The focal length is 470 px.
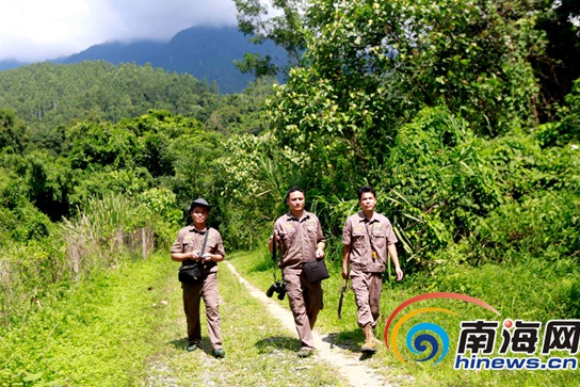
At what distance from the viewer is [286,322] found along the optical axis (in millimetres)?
7552

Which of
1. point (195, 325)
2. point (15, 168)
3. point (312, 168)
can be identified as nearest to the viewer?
point (195, 325)

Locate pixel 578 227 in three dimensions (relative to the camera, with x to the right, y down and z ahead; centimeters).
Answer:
(430, 51, 694)

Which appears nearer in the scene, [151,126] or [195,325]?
[195,325]

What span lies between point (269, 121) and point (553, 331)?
7.87 metres

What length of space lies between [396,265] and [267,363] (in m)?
1.89

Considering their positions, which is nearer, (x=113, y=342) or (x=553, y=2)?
(x=113, y=342)

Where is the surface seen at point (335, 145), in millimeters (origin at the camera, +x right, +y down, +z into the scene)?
(1031, -1092, 10622)

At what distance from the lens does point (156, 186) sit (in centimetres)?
3055

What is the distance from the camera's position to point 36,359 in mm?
5078

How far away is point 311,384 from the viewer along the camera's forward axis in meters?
4.68

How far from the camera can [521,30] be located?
1132cm

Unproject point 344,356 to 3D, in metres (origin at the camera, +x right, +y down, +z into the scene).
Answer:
(0.64, 1.90, 5.48)

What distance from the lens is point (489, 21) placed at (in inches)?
441

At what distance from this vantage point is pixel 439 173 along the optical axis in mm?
8441

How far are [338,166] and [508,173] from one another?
369 centimetres

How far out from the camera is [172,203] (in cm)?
2596

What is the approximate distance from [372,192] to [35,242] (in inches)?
301

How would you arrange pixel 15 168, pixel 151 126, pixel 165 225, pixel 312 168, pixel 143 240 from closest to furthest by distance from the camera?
pixel 312 168 < pixel 143 240 < pixel 165 225 < pixel 15 168 < pixel 151 126

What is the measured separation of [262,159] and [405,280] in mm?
8060

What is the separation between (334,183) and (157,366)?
6.35 metres

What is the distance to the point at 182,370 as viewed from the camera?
214 inches

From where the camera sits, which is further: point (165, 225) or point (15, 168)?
point (15, 168)
